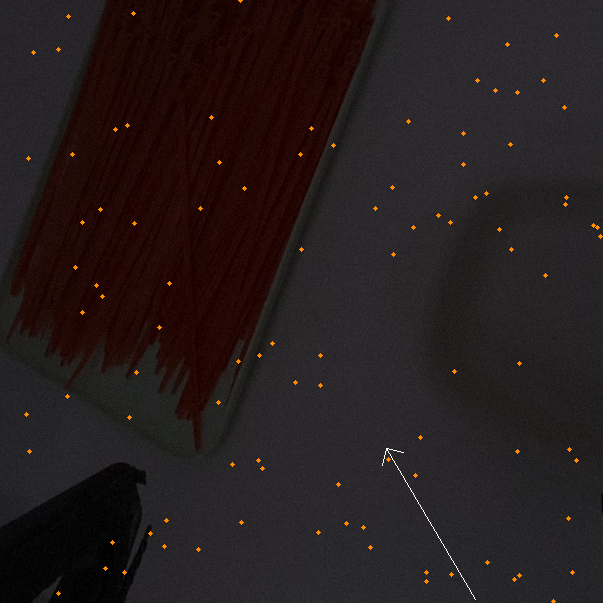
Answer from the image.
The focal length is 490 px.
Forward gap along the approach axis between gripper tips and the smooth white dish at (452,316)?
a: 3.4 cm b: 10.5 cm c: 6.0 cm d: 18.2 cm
d
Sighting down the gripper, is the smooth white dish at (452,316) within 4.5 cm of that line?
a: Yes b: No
b
